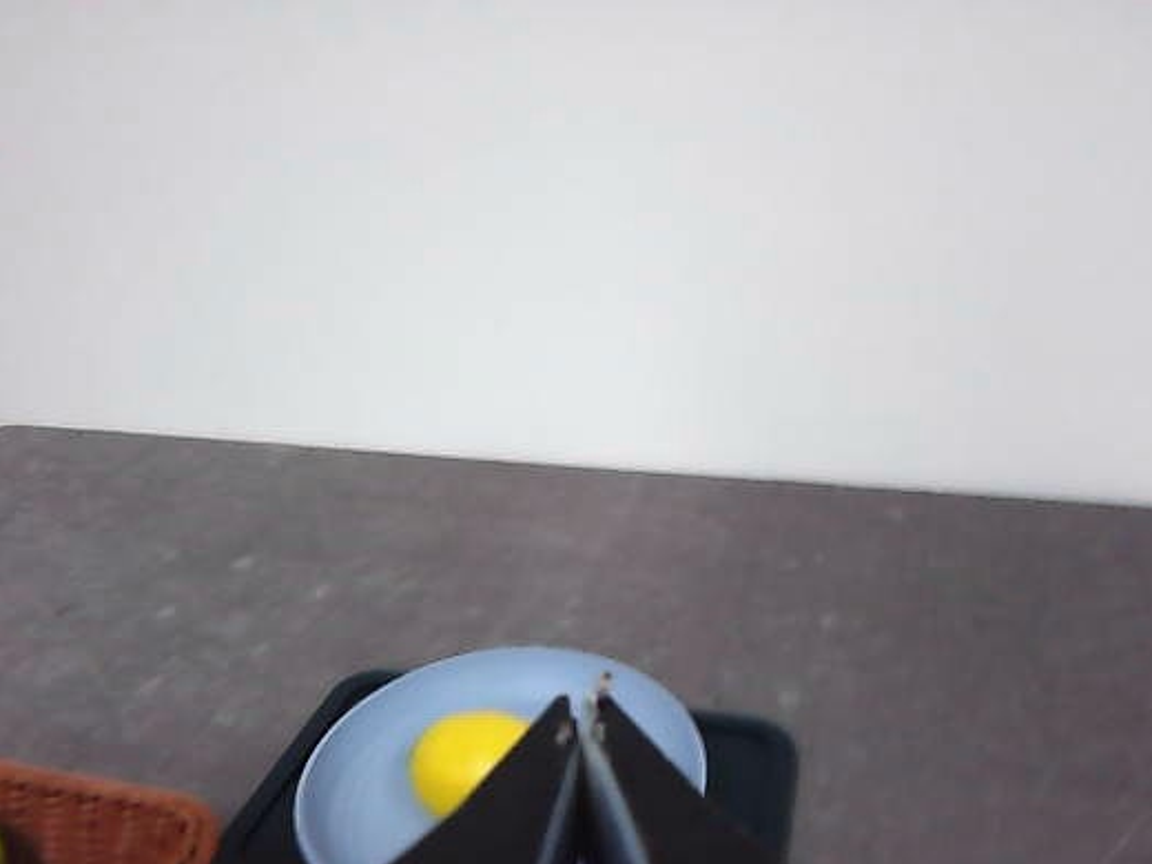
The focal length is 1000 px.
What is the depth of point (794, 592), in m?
0.67
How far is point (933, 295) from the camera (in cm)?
72.0
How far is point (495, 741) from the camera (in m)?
0.46
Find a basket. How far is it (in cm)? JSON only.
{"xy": [94, 842], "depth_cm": 45.3}
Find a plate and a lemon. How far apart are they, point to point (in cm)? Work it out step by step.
Plate: pixel (360, 818), depth ≈ 49.0 cm
Lemon: pixel (459, 752), depth ≈ 46.2 cm
Difference in the image plane ≈ 6.5 cm
Depth difference = 49.0 - 46.2 = 2.8 cm
Total distance = sqrt(difference in the image plane^2 + depth difference^2) = sqrt(6.5^2 + 2.8^2) = 7.1 cm
